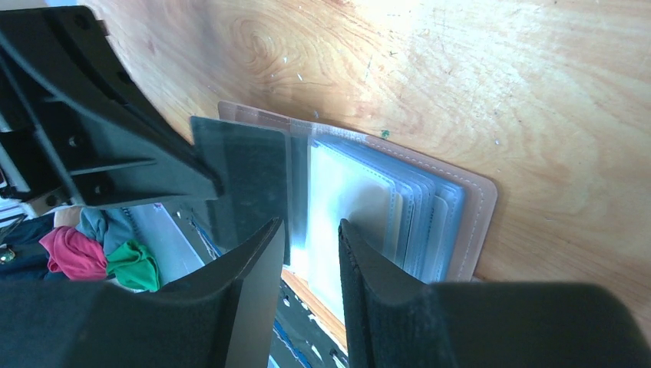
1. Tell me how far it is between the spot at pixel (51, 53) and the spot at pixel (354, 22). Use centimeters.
14.3 cm
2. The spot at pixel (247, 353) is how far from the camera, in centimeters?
8.1 cm
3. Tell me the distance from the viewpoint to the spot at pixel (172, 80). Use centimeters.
31.2 cm
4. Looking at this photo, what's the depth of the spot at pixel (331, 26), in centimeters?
14.4 cm
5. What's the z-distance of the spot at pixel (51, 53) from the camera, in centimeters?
15.5 cm
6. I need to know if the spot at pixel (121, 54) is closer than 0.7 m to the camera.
yes
